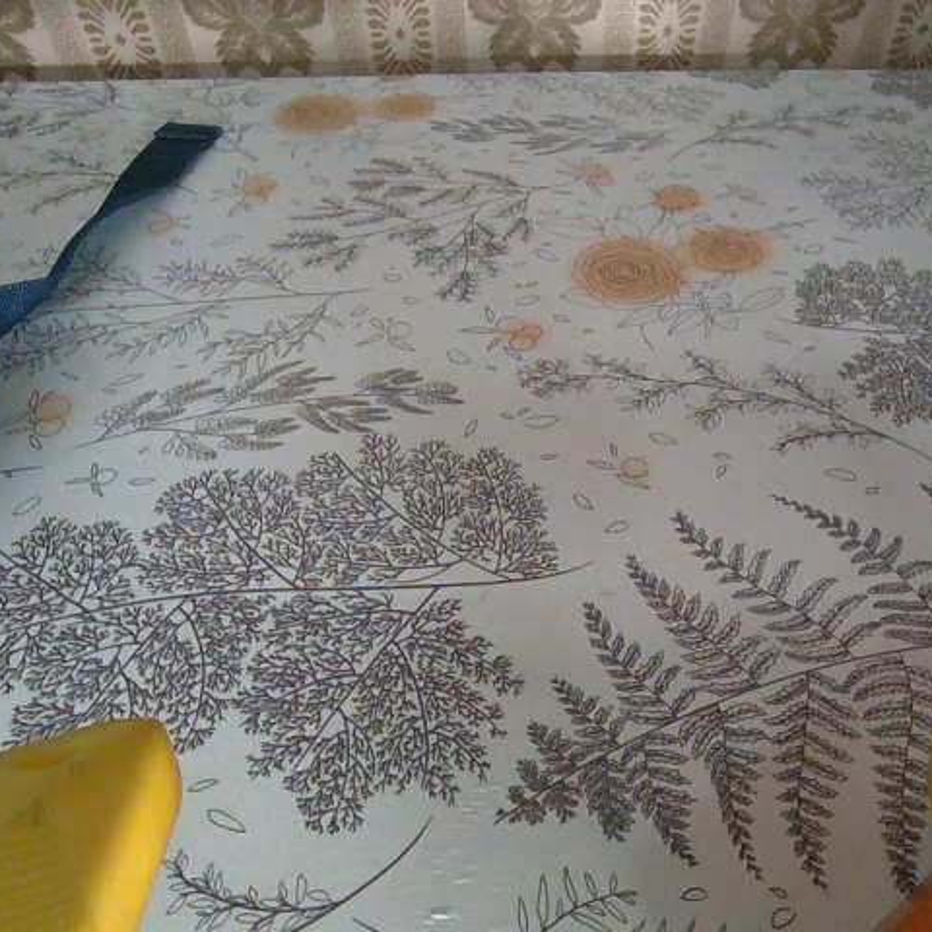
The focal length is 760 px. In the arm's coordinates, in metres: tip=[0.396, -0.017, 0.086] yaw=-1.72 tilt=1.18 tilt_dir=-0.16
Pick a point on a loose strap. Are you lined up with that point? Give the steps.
Loose strap: pixel (94, 216)
Spot straight below the gripper: (548, 897)
Offset right in the image ≈ -0.170 m
Offset up in the image ≈ 0.228 m
Image right, in the arm's axes = (cos(yaw), sin(yaw)) = (cos(-1.72), sin(-1.72)) = (-0.149, -0.989)
Image up, in the arm's axes = (-sin(yaw), cos(yaw)) = (0.989, -0.149)
Move = offset right × image right + offset up × image up = -0.170 × (-0.149, -0.989) + 0.228 × (0.989, -0.149) = (0.251, 0.134) m
Target = tip + move = (0.396, -0.017) + (0.251, 0.134) = (0.647, 0.117) m
Distance to move = √(0.251² + 0.134²) = 0.285 m
Lined up (within 0.02 m)? 0.285 ≥ 0.02, so no
